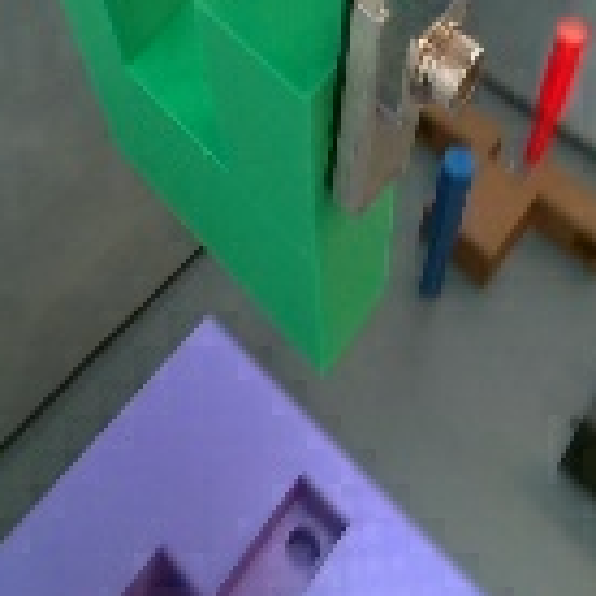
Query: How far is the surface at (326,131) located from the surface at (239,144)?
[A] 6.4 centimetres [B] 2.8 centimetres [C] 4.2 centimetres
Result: [B] 2.8 centimetres
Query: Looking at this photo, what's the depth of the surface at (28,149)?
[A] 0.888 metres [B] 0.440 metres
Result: [B] 0.440 metres
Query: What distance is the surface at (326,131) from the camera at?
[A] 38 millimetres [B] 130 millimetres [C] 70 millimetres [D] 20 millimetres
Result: [B] 130 millimetres
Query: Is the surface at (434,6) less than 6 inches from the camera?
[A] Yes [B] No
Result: [A] Yes
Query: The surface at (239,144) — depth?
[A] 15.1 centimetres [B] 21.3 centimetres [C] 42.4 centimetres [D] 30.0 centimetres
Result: [A] 15.1 centimetres
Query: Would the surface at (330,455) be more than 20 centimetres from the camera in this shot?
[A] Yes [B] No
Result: [A] Yes
